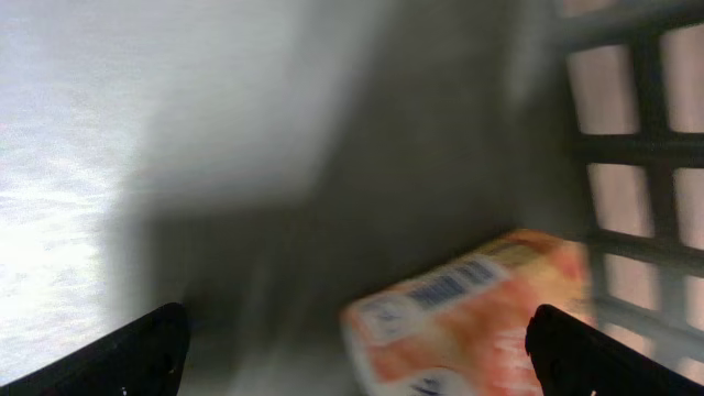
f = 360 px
What is the up/down distance the TCP must travel in the tool frame to align with the orange pack at <436, 330>?
0.5 cm down.

How much left-right adjustment before the fingers are lined up with the orange pack at <436, 330>?
2.4 cm to the right.

